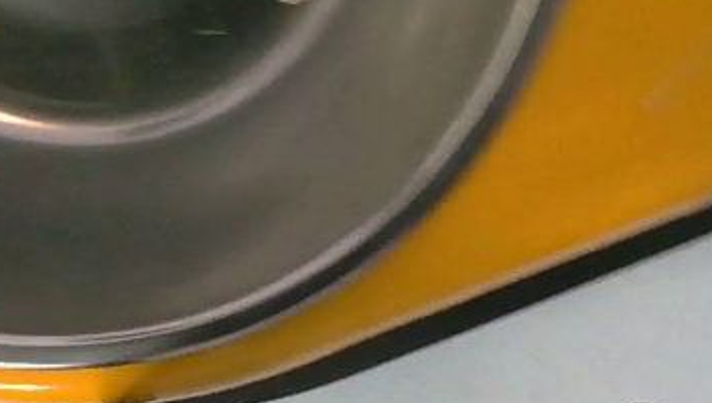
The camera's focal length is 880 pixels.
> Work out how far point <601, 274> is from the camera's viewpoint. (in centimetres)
about 17.3 cm
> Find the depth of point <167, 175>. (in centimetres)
about 14.1 cm
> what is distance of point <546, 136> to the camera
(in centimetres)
about 11.9 cm
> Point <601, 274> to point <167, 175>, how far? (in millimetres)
about 87 mm
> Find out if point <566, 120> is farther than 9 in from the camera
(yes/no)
no
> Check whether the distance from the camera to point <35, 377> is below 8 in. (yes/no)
yes
